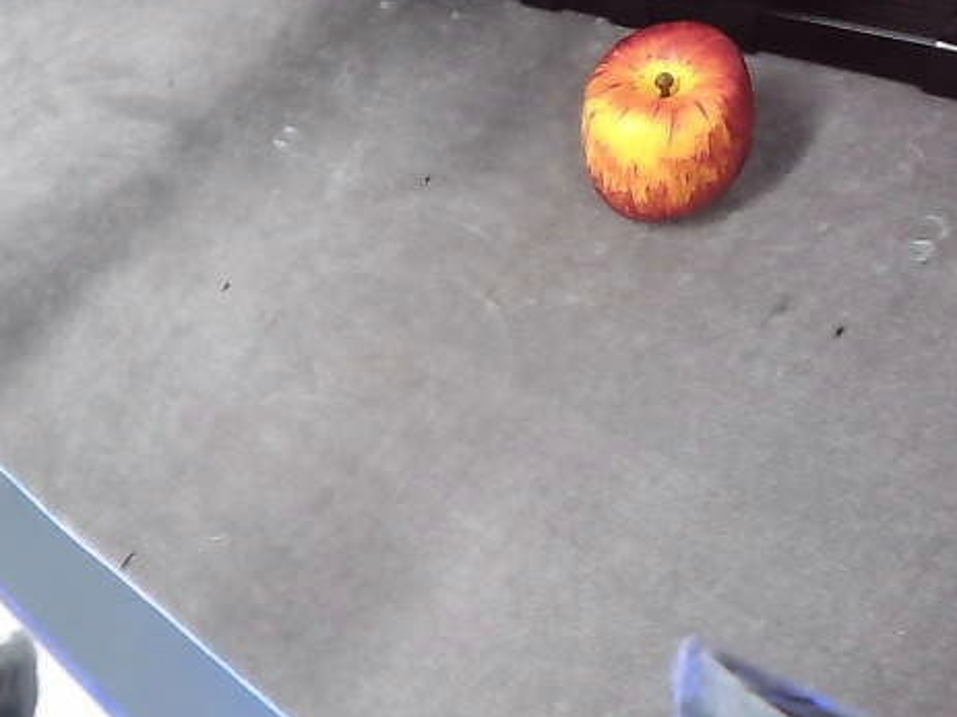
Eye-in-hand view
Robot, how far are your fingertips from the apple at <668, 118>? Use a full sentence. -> From the end effector fingertips to the apple at <668, 118> it is 310 millimeters.
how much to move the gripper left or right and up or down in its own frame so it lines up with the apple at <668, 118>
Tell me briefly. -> Move 120 millimeters to the right and 74 millimeters up.
